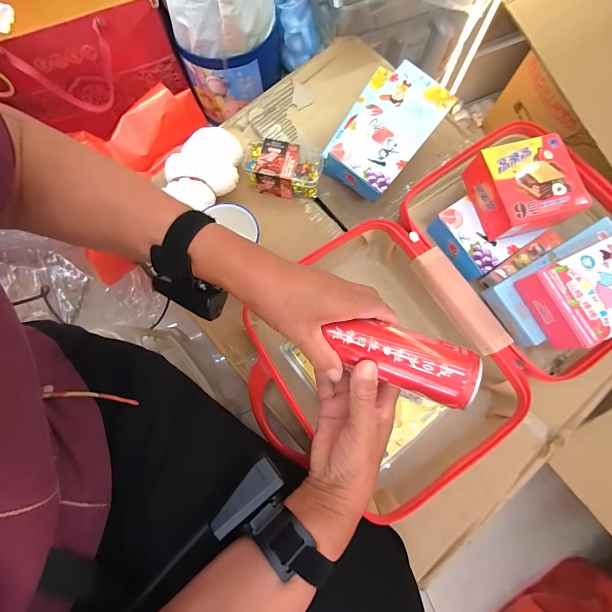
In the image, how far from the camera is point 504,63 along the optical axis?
2.737 ft

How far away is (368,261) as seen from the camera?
504mm

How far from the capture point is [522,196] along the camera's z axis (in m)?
0.38

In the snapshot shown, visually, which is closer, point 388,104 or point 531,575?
point 388,104

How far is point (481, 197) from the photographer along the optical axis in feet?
1.34

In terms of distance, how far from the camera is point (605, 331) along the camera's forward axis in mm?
338

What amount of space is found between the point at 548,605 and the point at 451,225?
71.8 centimetres

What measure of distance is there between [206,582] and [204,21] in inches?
27.57

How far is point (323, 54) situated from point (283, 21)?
0.10 meters

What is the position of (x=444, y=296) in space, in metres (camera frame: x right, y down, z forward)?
(0.178, -0.012, 0.424)

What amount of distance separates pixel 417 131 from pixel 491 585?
835 mm

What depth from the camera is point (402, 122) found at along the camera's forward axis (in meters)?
0.46

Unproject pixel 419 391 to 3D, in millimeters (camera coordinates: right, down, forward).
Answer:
(103, 78, 299)

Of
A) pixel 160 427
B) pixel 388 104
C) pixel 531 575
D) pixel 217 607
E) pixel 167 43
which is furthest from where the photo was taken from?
pixel 531 575

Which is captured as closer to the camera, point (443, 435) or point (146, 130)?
point (443, 435)

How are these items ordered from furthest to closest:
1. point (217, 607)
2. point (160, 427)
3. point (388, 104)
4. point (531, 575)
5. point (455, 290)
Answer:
point (531, 575) > point (388, 104) > point (455, 290) > point (160, 427) > point (217, 607)

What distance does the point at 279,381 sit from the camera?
15.95 inches

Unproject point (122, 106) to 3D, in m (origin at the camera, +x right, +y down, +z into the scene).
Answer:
(-0.347, -0.378, 0.622)

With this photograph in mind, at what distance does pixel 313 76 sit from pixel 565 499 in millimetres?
940

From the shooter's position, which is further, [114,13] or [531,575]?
[531,575]

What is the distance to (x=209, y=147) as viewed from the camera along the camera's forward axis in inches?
19.28

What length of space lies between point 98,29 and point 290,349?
22.66 inches

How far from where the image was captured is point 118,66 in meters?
0.57
